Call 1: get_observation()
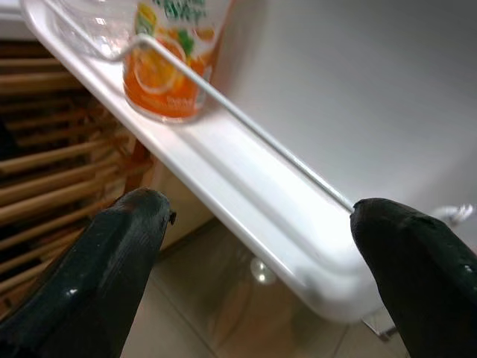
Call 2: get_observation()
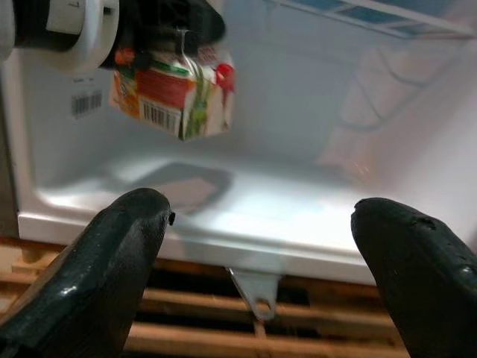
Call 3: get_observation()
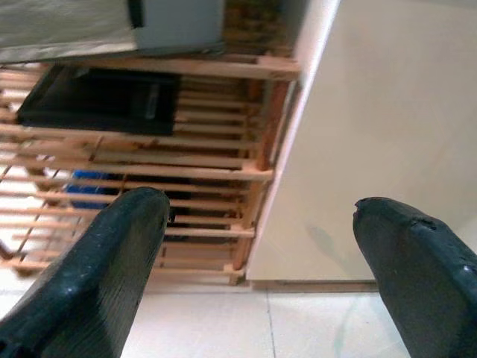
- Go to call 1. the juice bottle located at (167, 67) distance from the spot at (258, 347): 87.3 cm
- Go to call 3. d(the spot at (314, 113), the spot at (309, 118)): 1.0 cm
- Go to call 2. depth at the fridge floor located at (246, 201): 27.8 cm
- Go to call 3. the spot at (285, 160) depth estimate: 46.2 cm
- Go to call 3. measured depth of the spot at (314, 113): 40.4 cm
